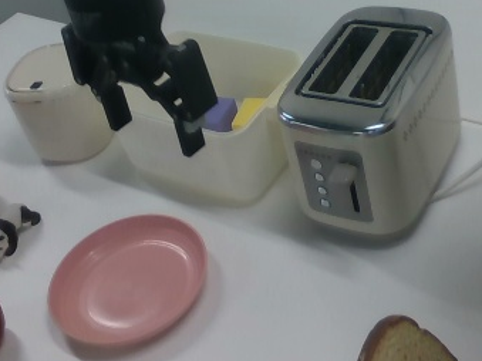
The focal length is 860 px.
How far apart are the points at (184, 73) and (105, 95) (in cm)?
12.5
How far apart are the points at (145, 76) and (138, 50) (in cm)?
2.2
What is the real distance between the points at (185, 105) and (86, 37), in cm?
9.3
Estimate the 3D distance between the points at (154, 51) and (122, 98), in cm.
11.3
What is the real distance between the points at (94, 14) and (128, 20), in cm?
2.6
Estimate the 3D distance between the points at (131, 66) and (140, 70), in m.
0.008
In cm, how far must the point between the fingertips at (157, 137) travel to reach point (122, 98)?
5.0
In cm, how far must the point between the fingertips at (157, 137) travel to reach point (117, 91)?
5.5
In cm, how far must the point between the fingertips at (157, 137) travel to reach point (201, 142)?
5.7
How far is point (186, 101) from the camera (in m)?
0.665
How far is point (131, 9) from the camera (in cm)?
65.0
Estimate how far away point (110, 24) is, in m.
0.651
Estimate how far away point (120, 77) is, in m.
0.714
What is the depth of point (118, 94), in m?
0.762
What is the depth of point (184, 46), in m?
0.659
